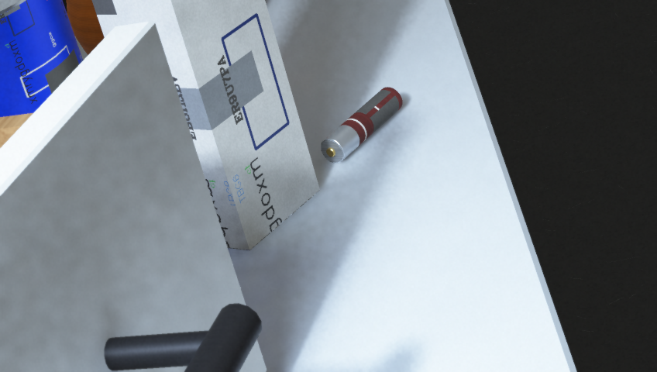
3D distance between the battery @ [361, 125] and the point at [233, 248]: 80 millimetres.
farther one between the point at [211, 315] and the battery @ [361, 125]: The battery @ [361, 125].
the point at [203, 207] camera distance: 453 millimetres.
distance from camera to the point at [287, 213]: 594 millimetres.
